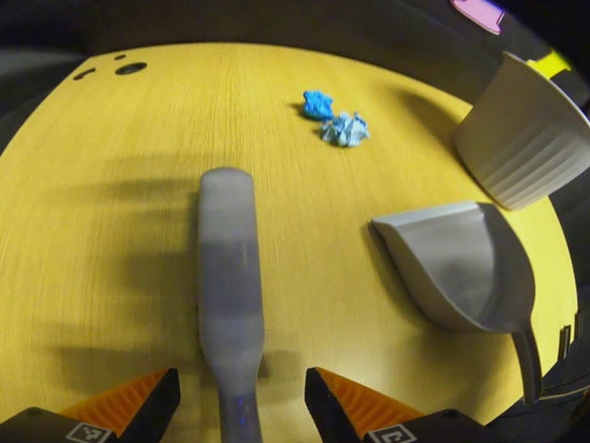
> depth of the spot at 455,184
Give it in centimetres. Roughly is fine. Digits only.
33
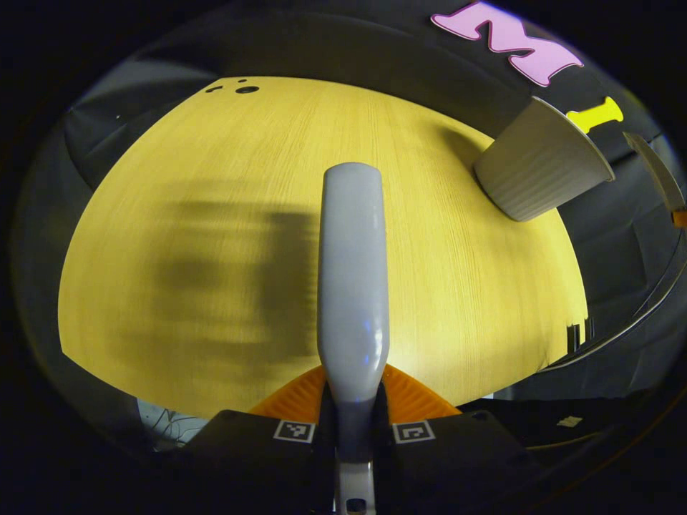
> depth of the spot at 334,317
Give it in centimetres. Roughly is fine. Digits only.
11
